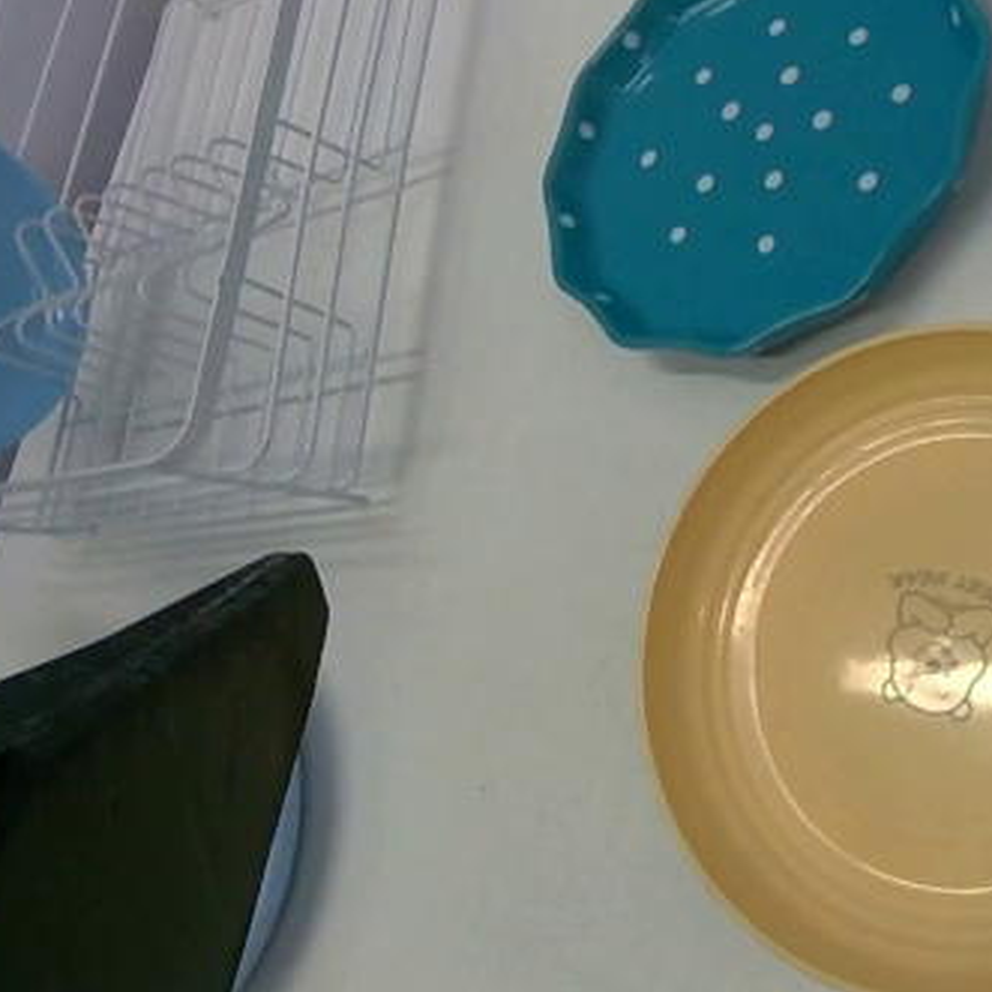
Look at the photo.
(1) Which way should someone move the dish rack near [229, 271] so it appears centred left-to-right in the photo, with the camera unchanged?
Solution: Right.
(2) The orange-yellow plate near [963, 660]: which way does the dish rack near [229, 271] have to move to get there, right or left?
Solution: Right.
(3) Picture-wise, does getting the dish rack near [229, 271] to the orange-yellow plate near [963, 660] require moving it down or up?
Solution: Down.
